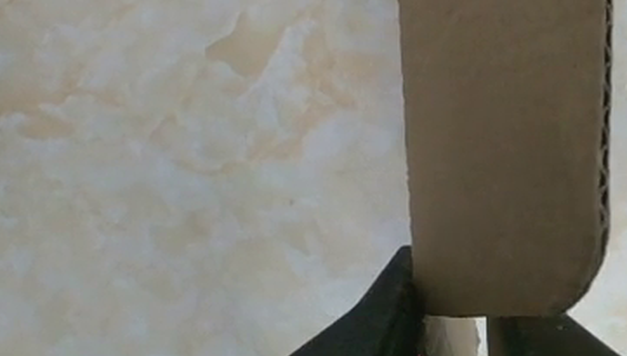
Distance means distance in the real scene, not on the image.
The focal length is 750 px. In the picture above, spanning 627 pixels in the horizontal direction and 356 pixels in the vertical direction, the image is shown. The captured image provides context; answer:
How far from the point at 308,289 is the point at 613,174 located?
0.167 m

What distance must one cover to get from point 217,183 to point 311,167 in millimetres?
49

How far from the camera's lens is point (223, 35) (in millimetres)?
395

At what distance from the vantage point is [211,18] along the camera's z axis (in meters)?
0.396

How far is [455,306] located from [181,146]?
1.015 ft

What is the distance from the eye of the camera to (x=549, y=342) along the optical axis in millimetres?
92

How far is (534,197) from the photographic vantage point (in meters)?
0.094

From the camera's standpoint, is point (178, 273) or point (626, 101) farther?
point (178, 273)

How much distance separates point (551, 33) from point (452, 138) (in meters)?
0.020

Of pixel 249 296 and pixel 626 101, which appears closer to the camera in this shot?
pixel 626 101

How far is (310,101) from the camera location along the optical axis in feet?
1.274

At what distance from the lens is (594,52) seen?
8.5 cm

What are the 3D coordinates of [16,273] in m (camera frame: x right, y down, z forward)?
(-0.151, 0.049, 0.426)

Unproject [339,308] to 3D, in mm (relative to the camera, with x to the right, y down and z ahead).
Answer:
(15, 67, 393)

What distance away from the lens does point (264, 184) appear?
0.396 m

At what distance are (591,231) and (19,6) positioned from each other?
0.385m

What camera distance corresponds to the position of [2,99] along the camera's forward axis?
421 millimetres

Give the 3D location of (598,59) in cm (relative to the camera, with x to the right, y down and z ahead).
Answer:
(3.4, -1.4, 8.5)

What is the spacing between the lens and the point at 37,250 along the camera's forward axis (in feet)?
1.386
